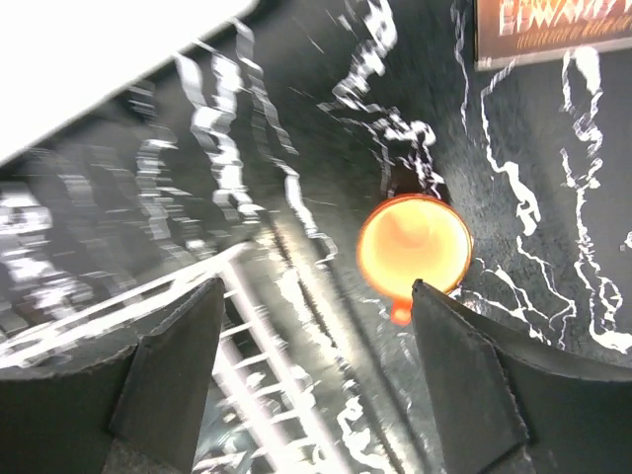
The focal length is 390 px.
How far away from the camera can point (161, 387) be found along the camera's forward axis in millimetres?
93

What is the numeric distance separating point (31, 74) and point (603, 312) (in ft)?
1.34

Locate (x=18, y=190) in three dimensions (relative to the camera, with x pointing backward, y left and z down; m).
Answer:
(-0.326, 0.257, -0.044)

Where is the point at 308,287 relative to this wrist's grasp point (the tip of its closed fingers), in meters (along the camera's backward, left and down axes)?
(-0.157, 0.007, 0.017)

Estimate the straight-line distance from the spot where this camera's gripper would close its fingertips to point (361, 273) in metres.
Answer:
0.15

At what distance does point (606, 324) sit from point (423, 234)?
167mm

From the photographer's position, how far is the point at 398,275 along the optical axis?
0.758 ft

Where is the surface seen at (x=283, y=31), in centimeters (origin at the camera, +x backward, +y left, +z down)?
(-25.1, 2.4, -13.7)

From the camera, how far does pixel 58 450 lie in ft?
0.20

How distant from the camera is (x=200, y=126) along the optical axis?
28.1 centimetres

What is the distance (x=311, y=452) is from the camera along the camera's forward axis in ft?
1.18

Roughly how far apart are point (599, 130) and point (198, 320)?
25.9 centimetres

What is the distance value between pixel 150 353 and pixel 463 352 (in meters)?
0.07

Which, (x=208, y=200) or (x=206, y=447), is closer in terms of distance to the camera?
(x=208, y=200)

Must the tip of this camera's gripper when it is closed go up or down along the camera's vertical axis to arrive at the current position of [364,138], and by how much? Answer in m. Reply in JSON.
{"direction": "up", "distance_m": 0.089}

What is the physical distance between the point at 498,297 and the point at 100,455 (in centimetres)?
27.2

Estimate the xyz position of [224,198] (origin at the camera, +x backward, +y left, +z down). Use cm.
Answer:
(-29.5, 7.3, -3.2)

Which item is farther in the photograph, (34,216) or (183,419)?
(34,216)

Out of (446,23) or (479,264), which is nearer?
(446,23)

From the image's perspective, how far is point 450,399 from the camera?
105 millimetres

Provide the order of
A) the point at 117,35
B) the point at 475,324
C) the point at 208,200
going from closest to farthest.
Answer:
the point at 475,324
the point at 117,35
the point at 208,200

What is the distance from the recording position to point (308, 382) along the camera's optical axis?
0.34m

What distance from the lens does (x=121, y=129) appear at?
29.2 cm

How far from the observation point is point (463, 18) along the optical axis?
23.1 cm

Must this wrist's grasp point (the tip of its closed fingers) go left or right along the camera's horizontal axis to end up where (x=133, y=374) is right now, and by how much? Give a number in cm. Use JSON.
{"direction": "left", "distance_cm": 3.7}

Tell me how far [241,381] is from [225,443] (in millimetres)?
209

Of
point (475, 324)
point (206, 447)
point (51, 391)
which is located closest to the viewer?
point (51, 391)
